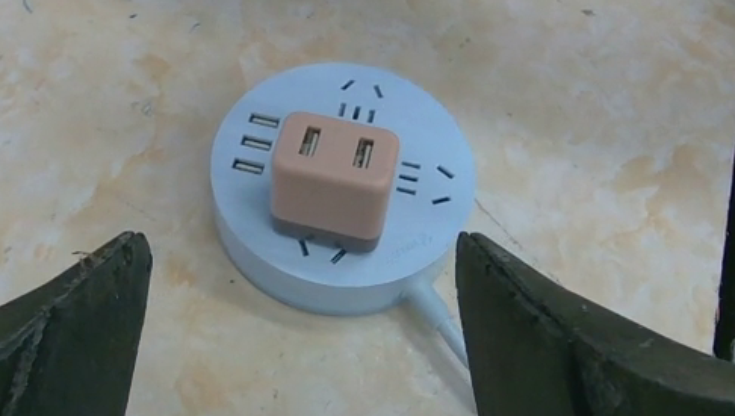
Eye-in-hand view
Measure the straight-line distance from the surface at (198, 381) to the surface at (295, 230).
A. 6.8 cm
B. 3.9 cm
A
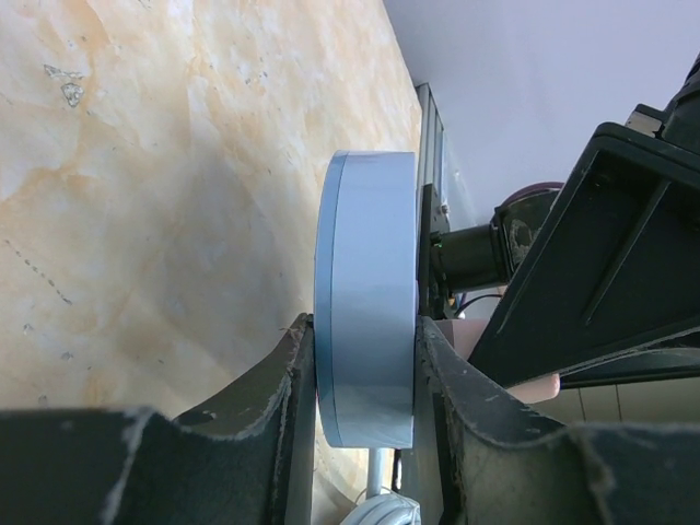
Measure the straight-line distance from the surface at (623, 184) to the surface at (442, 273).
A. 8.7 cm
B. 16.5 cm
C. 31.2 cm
C
